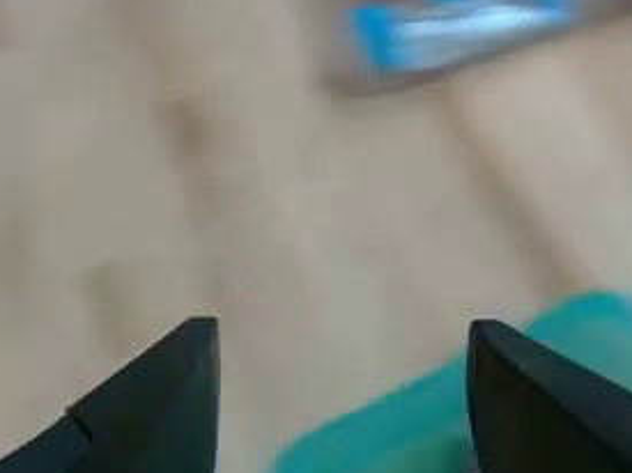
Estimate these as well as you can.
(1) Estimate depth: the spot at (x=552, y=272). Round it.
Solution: About 29 cm.
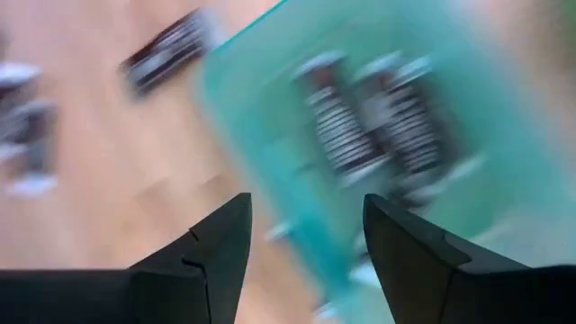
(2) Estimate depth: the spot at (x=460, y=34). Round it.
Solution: About 19 cm.
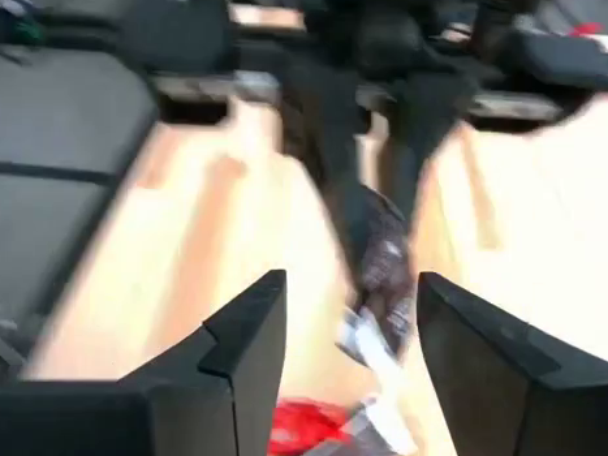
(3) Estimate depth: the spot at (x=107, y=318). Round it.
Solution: About 27 cm.
